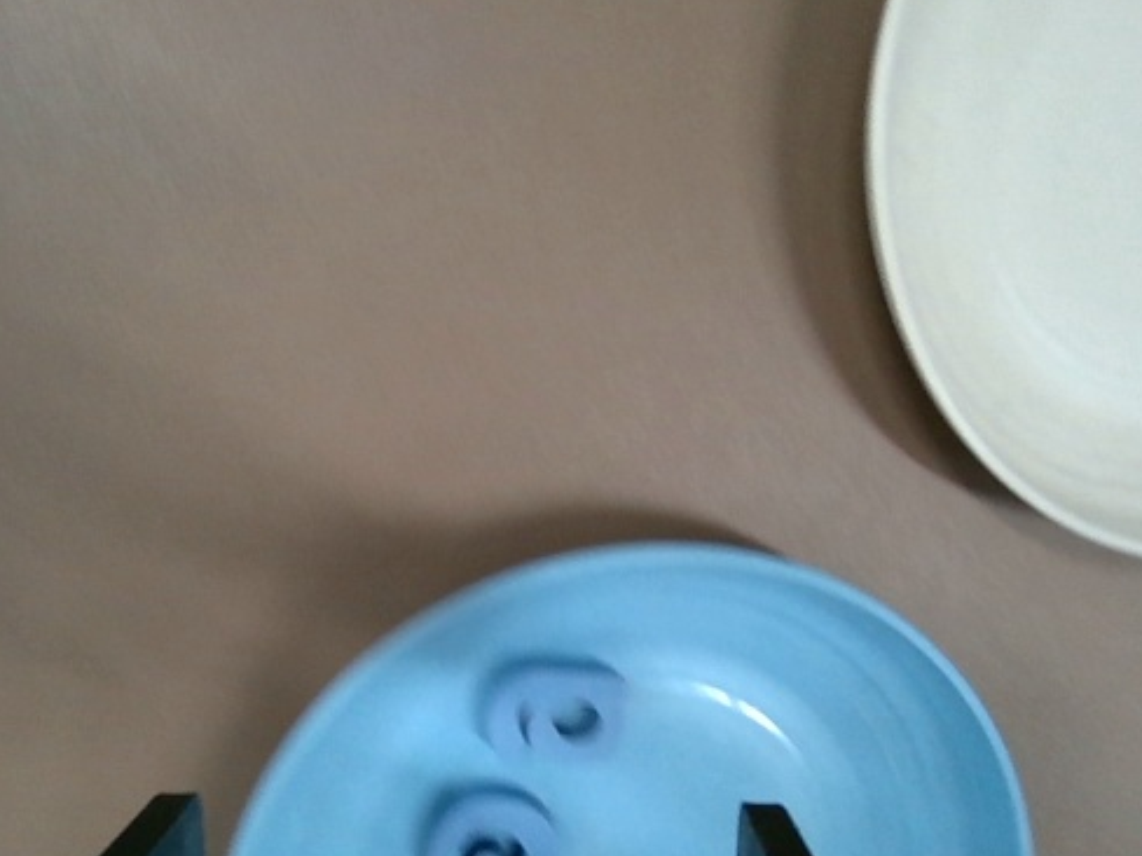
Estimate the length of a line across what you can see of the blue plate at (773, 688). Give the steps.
True size ≈ 18.2 cm
Edges: (253, 797), (1021, 797)
Apparent size = 1021 − 253 = 768 px
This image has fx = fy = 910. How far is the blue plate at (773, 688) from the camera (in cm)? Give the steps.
Distance from the camera = focal length × true size / apparent size = 910 × 18.2 / 768 = 21.6 cm
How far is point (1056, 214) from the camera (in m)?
0.219
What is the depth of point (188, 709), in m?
0.218
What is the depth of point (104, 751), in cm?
21.7
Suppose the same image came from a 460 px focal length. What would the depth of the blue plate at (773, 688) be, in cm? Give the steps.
Distance from the camera = focal length × true size / apparent size = 460 × 18.2 / 768 = 10.9 cm
